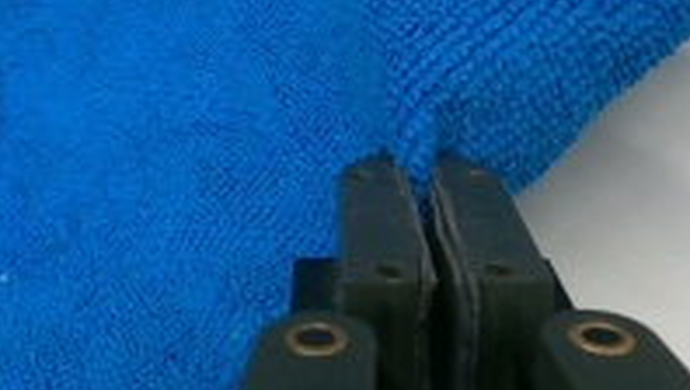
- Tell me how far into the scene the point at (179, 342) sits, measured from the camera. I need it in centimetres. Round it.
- From the look of it, the point at (179, 342) is 12cm from the camera.
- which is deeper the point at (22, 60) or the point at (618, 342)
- Depth comparison of the point at (22, 60) and the point at (618, 342): the farther is the point at (22, 60).
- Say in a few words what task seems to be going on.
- Gripping a blue cloth.
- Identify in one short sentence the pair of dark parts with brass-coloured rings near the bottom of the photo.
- They are the jaws of a gripper.
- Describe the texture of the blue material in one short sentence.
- It has a nubby, looped texture like terry or microfibre, with ridged rows in places.
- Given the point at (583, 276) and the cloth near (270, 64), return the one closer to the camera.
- Of the point at (583, 276) and the cloth near (270, 64), the one in front from the camera's view is the point at (583, 276).
